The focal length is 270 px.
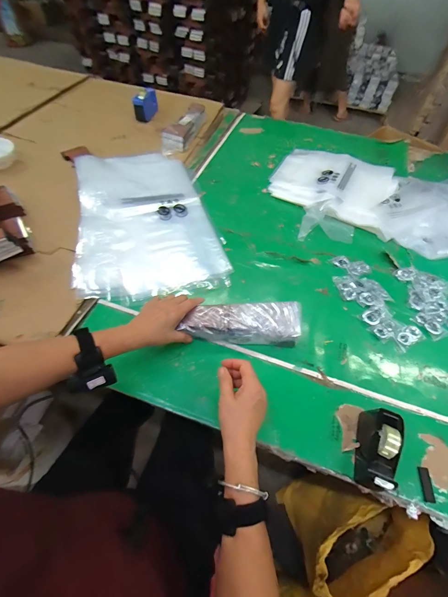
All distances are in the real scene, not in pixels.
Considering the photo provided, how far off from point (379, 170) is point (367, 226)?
26.3 centimetres

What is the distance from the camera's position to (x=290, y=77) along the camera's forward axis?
1456 mm

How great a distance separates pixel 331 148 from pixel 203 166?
0.47 metres

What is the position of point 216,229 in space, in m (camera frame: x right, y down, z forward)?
(-0.020, -0.187, 0.735)

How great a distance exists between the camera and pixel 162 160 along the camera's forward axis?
0.91m

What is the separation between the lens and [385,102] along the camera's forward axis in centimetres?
215.3

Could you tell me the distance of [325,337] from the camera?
0.58 m

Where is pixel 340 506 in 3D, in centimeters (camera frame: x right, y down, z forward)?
(27.8, 49.6, 65.0)

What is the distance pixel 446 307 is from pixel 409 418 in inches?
11.27

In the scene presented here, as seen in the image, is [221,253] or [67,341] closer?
[67,341]

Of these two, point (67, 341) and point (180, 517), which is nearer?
point (67, 341)

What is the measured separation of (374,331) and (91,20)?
234.8 cm

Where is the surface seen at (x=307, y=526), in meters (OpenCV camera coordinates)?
(0.236, 0.647, 0.771)

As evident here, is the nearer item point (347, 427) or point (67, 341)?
point (67, 341)

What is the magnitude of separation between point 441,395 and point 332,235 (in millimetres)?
438

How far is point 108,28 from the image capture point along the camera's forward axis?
161.3 cm

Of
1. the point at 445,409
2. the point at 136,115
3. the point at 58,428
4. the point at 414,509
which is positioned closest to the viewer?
the point at 414,509

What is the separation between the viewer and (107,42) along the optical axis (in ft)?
5.50

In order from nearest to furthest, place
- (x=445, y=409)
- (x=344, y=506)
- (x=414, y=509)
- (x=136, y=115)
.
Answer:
(x=414, y=509) < (x=445, y=409) < (x=344, y=506) < (x=136, y=115)

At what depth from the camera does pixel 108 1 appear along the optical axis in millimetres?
1503

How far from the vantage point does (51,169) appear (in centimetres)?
86.8

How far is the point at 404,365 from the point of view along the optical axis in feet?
1.79

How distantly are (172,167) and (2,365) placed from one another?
0.76 m
